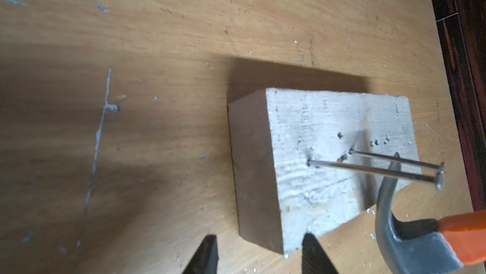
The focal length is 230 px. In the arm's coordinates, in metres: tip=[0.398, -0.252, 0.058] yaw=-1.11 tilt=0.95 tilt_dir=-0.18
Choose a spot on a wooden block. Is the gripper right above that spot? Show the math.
Wooden block: at (289, 126)
Where the gripper would land: (205, 226)
Offset right in the picture: about 0.029 m
Offset up in the picture: about 0.050 m
Picture right, in the arm's axes = (cos(yaw), sin(yaw)) = (cos(-1.11), sin(-1.11)) = (0.445, -0.896)
Picture up, in the arm's axes = (-sin(yaw), cos(yaw)) = (0.896, 0.445)
Move = offset right * picture right + offset up * picture up = 0.029 * (0.445, -0.896) + 0.050 * (0.896, 0.445) = (0.058, -0.004) m
New position = tip + move = (0.398, -0.252) + (0.058, -0.004) = (0.456, -0.256) m
Distance to move = sqrt(0.058^2 + (-0.004)^2) = 0.058 m
Lined up (within 0.02 m)? 0.058 >= 0.02, so no
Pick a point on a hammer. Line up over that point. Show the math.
Hammer: at (427, 247)
Where the gripper would land: (205, 226)
Offset right in the picture: about 0.133 m
Offset up in the picture: about -0.020 m
Picture right, in the arm's axes = (cos(yaw), sin(yaw)) = (cos(-1.11), sin(-1.11)) = (0.445, -0.896)
Picture up, in the arm's axes = (-sin(yaw), cos(yaw)) = (0.896, 0.445)
Move = offset right * picture right + offset up * picture up = 0.133 * (0.445, -0.896) + (-0.020) * (0.896, 0.445) = (0.041, -0.128) m
New position = tip + move = (0.398, -0.252) + (0.041, -0.128) = (0.439, -0.380) m
Distance to move = sqrt(0.041^2 + (-0.128)^2) = 0.134 m
Already lined up (within 0.02 m)? 0.134 >= 0.02, so no
